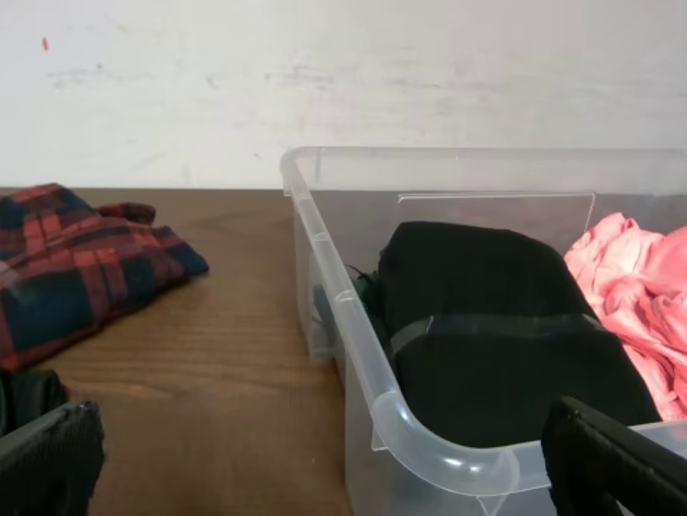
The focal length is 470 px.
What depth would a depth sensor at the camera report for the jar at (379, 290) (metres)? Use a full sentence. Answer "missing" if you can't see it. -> missing
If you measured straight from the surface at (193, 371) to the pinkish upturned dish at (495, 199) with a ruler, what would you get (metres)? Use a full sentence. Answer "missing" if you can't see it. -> missing
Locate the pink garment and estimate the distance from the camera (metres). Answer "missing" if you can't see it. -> (674, 310), 0.309 m
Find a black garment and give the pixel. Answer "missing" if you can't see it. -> (495, 337)
